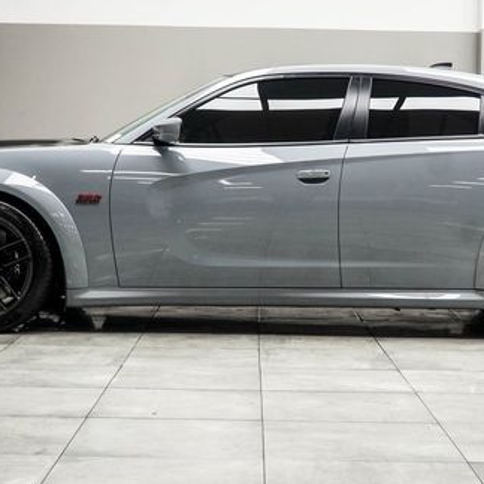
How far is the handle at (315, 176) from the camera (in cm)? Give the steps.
Edge pixels: (296, 177), (331, 175)
True size ≈ 18.0 cm
Size in the image = √((331 − 296)² + (177 − 175)²) = 35 px
Focal length ≈ 1060 px
Depth = focal length × true size / size in the image = 1060 × 18.0 / 35 = 545.1 cm
